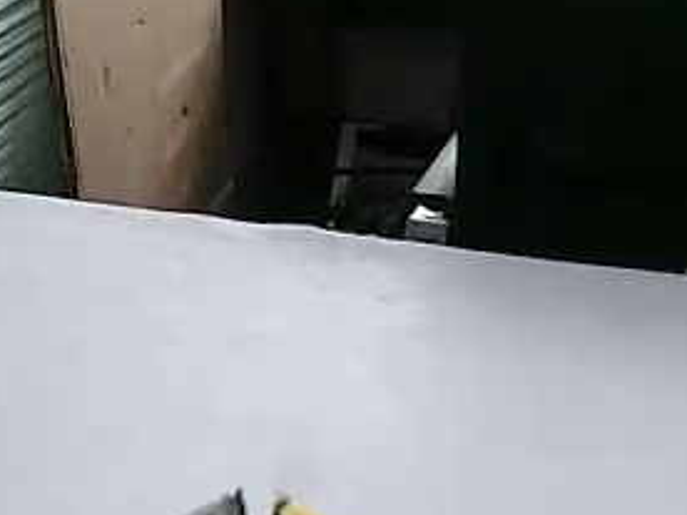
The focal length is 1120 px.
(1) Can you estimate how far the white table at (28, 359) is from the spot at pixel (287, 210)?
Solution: 1.515 m
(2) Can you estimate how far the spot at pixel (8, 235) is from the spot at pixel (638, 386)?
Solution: 0.276 m
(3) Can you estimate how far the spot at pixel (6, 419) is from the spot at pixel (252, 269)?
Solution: 0.132 m
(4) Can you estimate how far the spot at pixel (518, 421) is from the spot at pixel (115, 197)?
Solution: 0.892 m
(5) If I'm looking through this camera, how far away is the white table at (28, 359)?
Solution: 0.415 m
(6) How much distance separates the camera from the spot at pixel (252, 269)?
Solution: 0.478 m
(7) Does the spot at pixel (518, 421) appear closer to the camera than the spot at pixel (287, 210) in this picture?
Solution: Yes
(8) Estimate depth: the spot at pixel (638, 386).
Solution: 0.415 m
